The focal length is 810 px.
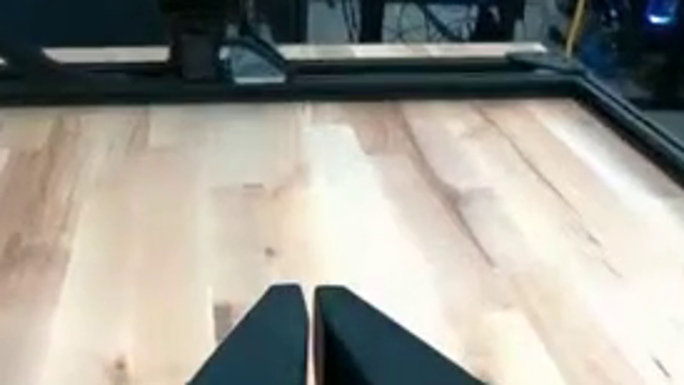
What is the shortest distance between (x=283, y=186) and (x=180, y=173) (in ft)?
0.270

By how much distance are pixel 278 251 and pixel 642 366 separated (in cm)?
21.9

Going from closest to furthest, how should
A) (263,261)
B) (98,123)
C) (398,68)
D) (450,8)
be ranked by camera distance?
(263,261)
(98,123)
(398,68)
(450,8)

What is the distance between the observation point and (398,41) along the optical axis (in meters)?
3.026

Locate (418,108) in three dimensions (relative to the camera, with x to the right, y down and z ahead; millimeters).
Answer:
(69, -79, 780)

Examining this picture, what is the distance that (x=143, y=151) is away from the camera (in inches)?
25.75

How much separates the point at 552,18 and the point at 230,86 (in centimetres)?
347.4

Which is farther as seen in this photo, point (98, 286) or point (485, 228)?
point (485, 228)

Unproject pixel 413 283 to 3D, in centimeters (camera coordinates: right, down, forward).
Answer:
(4.2, 5.5, 50.8)

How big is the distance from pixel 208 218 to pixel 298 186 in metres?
0.084

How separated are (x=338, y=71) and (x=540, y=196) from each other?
10.89 inches

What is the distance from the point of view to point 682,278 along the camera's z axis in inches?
21.06

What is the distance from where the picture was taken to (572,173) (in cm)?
66.9

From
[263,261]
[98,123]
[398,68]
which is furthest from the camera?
[398,68]

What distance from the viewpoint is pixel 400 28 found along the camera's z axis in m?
3.024

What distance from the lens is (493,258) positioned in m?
0.540

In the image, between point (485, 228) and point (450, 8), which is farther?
point (450, 8)

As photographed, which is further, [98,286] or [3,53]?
[3,53]

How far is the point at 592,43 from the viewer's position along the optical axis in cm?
418.9

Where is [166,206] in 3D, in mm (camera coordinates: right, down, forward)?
(-127, 10, 572)

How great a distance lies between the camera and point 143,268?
0.499m

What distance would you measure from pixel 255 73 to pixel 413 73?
6.43 inches

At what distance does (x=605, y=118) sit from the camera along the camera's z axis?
0.780 m
